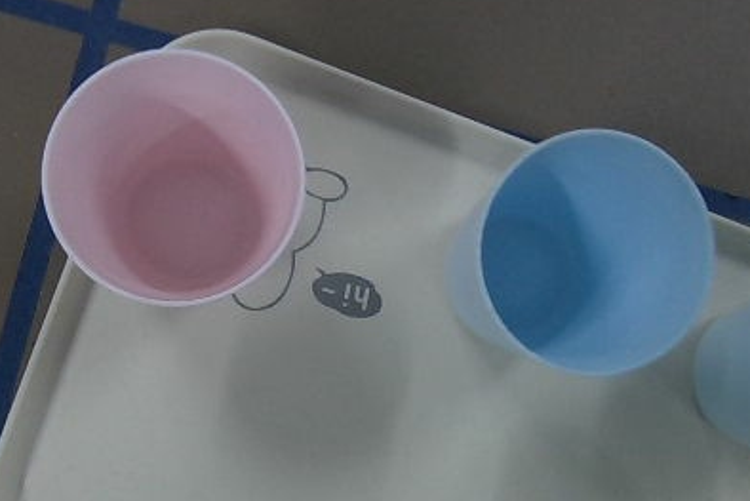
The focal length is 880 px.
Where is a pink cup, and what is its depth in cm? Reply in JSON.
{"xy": [172, 159], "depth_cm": 34.2}
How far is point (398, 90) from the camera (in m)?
0.359
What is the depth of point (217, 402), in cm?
34.3
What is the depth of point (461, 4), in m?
0.363
